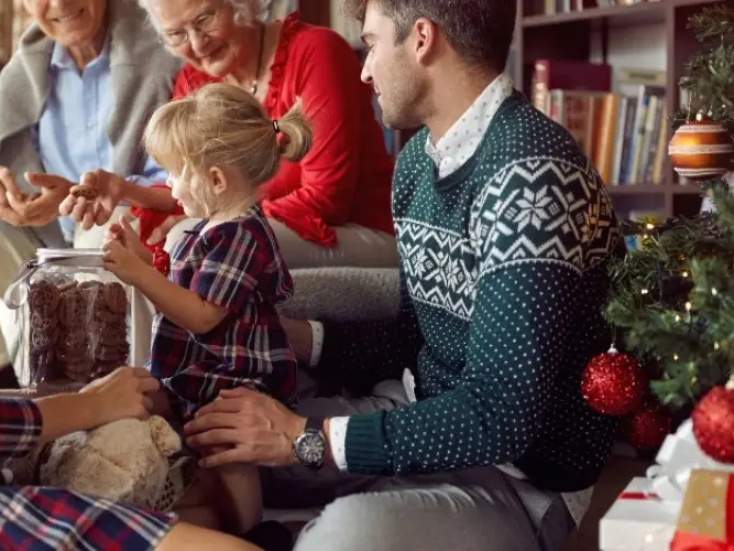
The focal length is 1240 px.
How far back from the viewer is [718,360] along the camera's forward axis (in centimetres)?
134

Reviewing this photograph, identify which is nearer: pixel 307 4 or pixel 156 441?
pixel 156 441

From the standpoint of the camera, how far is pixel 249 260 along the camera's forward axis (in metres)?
1.74

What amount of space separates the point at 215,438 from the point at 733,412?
66 cm

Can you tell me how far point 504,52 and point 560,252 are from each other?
0.34m

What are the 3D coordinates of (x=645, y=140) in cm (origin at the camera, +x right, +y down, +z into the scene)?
(73, -36, 336)

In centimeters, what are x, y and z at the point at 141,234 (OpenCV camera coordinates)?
(-43, -8, 236)

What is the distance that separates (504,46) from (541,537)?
26.0 inches

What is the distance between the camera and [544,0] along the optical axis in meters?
3.50

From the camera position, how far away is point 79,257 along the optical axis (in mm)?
1674

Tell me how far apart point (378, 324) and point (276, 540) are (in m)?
0.49

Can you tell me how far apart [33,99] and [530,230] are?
168 centimetres

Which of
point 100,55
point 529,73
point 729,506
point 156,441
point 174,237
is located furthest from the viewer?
point 529,73

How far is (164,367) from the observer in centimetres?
177

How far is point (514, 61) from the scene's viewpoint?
358 centimetres

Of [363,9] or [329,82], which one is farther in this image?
[329,82]

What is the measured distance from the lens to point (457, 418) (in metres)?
1.52

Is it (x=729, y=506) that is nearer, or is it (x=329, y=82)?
(x=729, y=506)

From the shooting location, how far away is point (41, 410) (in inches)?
55.4

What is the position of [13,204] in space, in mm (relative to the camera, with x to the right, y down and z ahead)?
(-617, -124, 2121)

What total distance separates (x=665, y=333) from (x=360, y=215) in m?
1.27

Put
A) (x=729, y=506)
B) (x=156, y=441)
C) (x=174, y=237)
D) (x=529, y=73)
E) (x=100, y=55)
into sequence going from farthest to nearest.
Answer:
(x=529, y=73), (x=100, y=55), (x=174, y=237), (x=156, y=441), (x=729, y=506)

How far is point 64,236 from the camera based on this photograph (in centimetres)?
285
